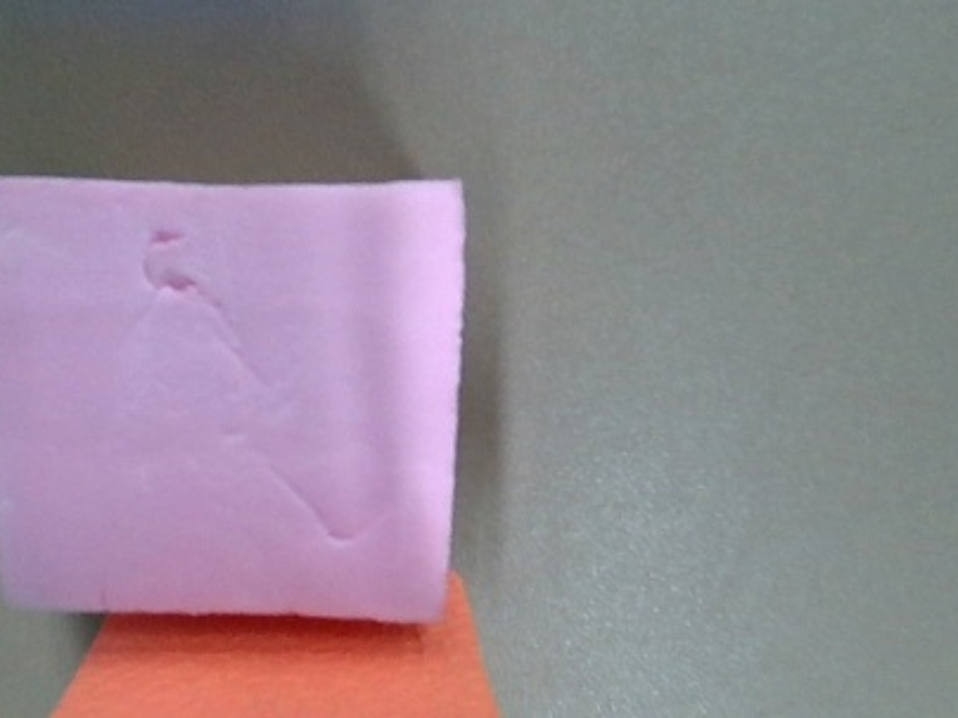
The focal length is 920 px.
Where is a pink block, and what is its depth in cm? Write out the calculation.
Location: (221, 363)
Opposite edges: (218, 611), (220, 187)
Size in pixels = √((220 − 218)² + (611 − 187)²) = 424 px
Actual size ≈ 5.8 cm
Distance = focal length × actual size / size in pixels = 920 × 5.8 / 424 = 12.6 cm
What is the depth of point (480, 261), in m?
0.175
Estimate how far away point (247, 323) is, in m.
0.122
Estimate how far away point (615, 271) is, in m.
0.174
